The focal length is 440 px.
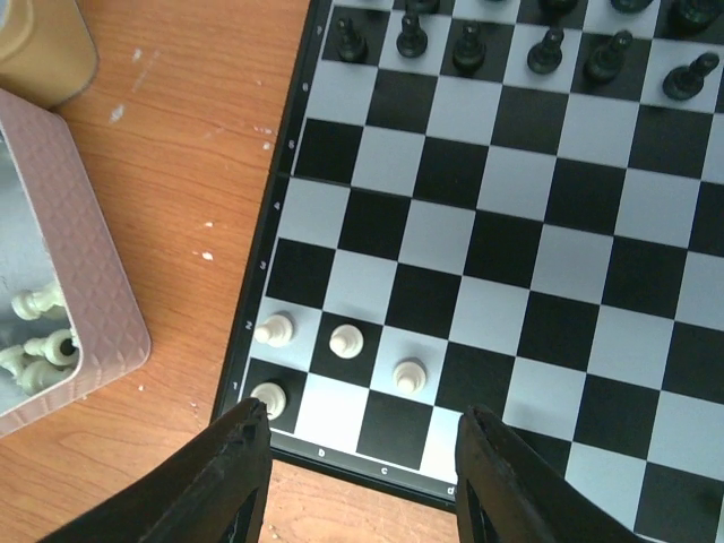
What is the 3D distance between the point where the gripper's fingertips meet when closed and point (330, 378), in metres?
0.125

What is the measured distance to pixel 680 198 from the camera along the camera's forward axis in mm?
198

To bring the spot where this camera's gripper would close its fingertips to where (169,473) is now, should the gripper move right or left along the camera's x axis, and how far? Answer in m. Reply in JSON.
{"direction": "left", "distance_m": 0.028}

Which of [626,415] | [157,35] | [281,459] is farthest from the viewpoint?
[157,35]

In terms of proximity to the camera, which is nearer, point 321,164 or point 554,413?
point 554,413

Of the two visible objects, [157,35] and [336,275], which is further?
[157,35]

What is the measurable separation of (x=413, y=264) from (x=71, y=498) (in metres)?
0.239

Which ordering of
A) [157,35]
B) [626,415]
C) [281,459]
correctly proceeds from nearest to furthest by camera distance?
1. [626,415]
2. [281,459]
3. [157,35]

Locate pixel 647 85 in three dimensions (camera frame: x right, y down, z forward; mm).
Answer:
(134, -86, 204)

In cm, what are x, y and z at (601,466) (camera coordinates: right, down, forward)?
(10.7, 8.8, 19.5)

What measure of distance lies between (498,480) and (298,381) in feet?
0.539

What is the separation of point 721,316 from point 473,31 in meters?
0.168

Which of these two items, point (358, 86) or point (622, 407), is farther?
point (358, 86)

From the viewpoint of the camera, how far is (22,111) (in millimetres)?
241

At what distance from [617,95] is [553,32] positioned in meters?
0.045

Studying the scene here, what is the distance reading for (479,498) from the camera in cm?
7.9

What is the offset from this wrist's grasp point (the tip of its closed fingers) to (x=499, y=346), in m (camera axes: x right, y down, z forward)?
(0.063, 0.003, 0.110)

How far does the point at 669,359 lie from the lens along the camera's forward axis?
0.637 feet

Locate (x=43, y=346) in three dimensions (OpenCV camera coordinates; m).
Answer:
(-0.180, 0.044, 0.248)

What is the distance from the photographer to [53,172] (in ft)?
0.790

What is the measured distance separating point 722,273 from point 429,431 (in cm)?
14.9

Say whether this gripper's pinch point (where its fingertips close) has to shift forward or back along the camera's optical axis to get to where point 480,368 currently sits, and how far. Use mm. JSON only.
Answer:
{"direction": "forward", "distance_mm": 111}

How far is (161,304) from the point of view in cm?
25.5

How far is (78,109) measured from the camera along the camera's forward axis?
0.275m

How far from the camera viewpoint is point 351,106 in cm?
22.8

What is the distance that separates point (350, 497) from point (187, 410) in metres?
0.102

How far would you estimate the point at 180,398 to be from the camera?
248mm
